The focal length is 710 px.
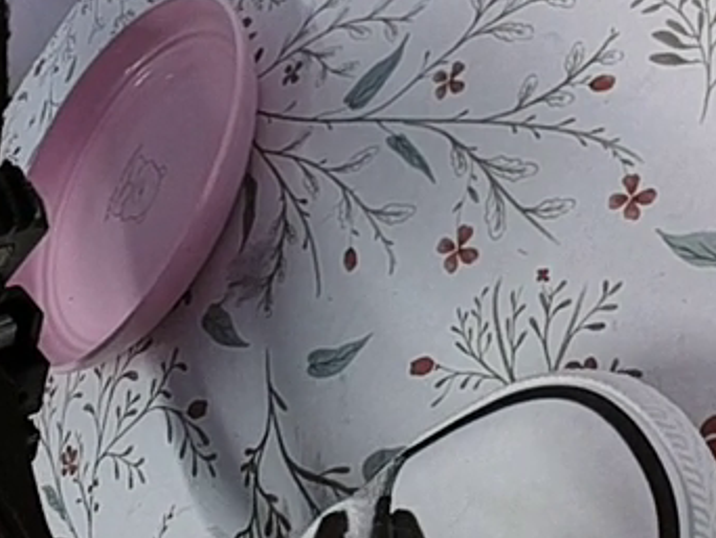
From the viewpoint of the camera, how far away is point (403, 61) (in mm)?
252

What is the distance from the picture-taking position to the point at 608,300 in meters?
0.17

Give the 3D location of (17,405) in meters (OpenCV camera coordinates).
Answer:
(-0.093, 0.040, 0.180)

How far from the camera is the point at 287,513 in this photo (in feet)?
0.71

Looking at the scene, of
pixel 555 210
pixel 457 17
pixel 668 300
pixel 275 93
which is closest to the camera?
pixel 668 300

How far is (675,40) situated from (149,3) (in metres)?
0.36

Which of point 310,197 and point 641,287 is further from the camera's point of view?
point 310,197

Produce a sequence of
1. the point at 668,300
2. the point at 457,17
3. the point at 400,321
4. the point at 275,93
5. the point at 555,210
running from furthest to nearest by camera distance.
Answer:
the point at 275,93
the point at 457,17
the point at 400,321
the point at 555,210
the point at 668,300

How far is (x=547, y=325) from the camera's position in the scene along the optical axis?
0.599 ft

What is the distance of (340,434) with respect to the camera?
0.21 meters

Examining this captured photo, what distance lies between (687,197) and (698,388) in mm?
48

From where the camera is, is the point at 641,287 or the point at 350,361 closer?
the point at 641,287

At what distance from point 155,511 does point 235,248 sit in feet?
0.36

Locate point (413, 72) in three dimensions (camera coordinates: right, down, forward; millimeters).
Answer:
(20, -69, 246)

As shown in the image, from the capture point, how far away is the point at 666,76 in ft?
0.59

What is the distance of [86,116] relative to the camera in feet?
1.26

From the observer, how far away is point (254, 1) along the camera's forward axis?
340 millimetres

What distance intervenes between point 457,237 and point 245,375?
93 mm

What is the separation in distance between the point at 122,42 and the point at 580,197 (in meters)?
0.28

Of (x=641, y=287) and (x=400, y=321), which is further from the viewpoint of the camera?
(x=400, y=321)

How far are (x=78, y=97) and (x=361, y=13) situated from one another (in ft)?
0.64

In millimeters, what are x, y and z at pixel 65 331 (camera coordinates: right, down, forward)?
(-143, 34, 333)

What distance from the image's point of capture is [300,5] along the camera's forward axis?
310 mm
